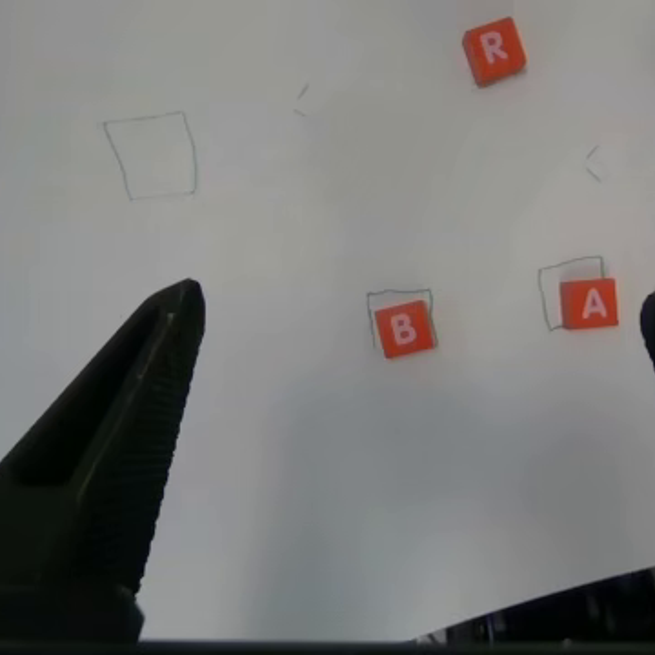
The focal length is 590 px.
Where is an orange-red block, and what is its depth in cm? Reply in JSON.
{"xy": [588, 293], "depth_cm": 35.6}
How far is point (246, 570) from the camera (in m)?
0.36
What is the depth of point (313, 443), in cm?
36.5
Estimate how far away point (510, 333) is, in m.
0.37
